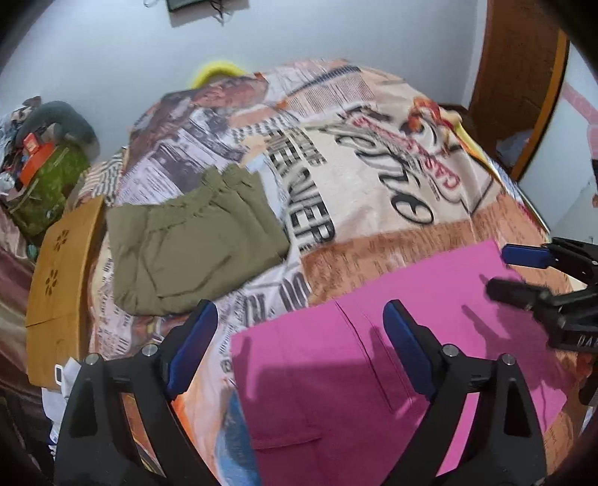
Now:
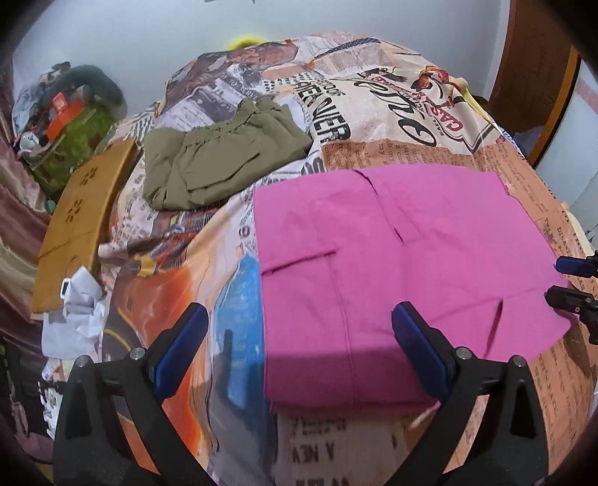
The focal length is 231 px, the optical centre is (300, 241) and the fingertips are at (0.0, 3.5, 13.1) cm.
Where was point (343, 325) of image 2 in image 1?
out of view
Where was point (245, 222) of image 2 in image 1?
[225, 350]
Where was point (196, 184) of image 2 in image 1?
[166, 291]
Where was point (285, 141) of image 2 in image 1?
[258, 240]
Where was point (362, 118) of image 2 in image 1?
[348, 208]
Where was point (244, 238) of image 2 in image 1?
[228, 373]
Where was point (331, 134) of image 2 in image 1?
[312, 237]
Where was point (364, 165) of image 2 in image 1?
[352, 270]
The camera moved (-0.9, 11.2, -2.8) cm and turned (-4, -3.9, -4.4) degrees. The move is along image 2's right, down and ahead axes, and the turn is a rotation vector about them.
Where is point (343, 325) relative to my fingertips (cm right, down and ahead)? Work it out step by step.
In image 1: out of view, so can't triangulate
Depth ~ 10.7 cm
Right of the camera ~ 2.1 cm
Down from the camera ~ 4.1 cm
From the fingertips = (right, down, depth) - fingertips = (2.1, 4.1, 10.7) - (0.0, 3.5, 13.1) = (2.1, 0.6, -2.4) cm
Between the fingers? maybe
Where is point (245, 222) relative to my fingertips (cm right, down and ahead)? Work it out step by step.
In image 1: (225, 350)
Lens distortion: too large to triangulate
Depth ~ 24.8 cm
Right of the camera ~ -6.1 cm
Down from the camera ~ -2.1 cm
From the fingertips = (right, down, depth) - fingertips = (-6.1, -2.1, 24.8) - (0.0, 3.5, 13.1) = (-6.1, -5.6, 11.7) cm
Between the fingers? no
